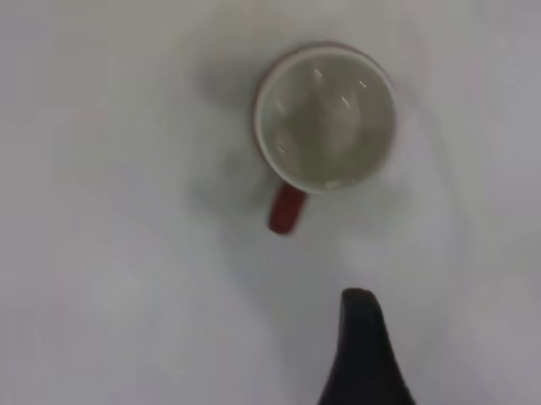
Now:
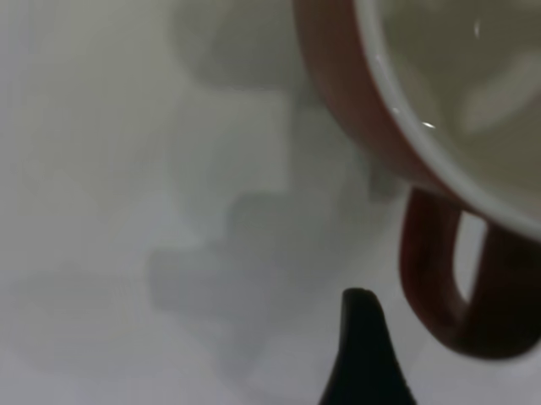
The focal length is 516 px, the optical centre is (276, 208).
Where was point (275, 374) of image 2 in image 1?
[197, 276]
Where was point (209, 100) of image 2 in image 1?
[202, 139]
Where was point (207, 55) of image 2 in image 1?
[207, 121]
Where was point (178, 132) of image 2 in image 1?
[185, 149]
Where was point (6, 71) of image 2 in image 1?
[118, 103]
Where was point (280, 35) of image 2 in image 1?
[240, 121]
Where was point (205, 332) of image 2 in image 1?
[169, 246]
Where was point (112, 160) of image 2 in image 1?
[152, 153]
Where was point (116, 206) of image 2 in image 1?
[146, 174]
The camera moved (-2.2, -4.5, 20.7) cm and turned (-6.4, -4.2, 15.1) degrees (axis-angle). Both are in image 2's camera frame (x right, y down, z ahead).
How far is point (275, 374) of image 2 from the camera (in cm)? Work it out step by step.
Same point in image 1: (197, 276)
Lens distortion: small
Corrected for the turn = (197, 276) rotated by (6.4, 4.2, -15.1) degrees = (248, 231)
Parallax in y = 231 - 374 = -143 px
Pixels from centre = 231 - 208 = 23 px
Depth = (focal length * move down - pixels from centre * move ahead) / parallax = (516 * (-4.5) - 23 * 20.7) / (-143) = (-2322 - 476.1) / (-143) = -2798.1 / (-143) = 19.6 cm
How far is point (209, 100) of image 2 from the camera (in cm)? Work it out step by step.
Same point in image 1: (202, 139)
Lens distortion: small
Corrected for the turn = (202, 139) rotated by (6.4, 4.2, -15.1) degrees = (216, 98)
Parallax in x = 216 - 209 = 7 px, too small to triangulate
Estimated depth: about 16.9 cm
